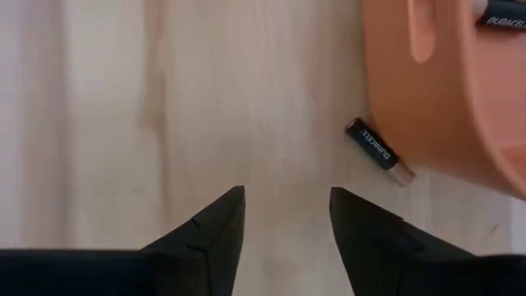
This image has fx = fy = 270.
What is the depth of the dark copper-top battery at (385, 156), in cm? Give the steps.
True span ~ 4.4 cm
Edge pixels: (351, 122), (410, 182)
Span in the image = sqrt((410 - 351)**2 + (182 - 122)**2) = 84 px
Distance from the camera = focal length * true span / span in the image = 270 * 4.4 / 84 = 14.1 cm
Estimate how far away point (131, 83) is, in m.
0.14
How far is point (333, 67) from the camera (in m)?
0.14
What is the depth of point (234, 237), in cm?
8.1
